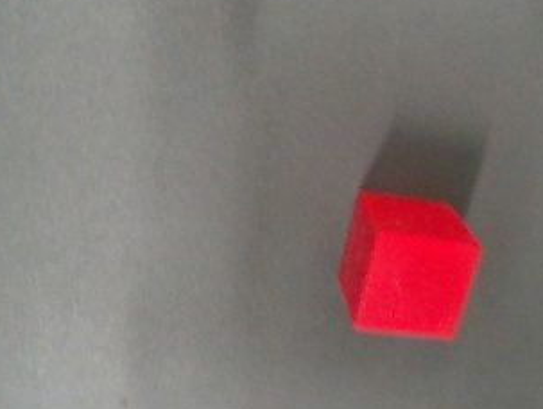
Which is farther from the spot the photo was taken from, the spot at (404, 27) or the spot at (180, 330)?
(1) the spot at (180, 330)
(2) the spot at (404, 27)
1
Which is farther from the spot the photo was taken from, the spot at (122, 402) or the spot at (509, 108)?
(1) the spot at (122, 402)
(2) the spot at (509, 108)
1
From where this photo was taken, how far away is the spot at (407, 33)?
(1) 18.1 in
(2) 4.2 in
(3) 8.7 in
3
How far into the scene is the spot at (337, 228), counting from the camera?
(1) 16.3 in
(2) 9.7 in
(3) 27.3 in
2
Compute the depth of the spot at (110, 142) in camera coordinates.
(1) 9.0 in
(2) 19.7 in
1
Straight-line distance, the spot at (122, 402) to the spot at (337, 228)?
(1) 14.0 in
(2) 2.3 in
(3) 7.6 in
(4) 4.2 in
4
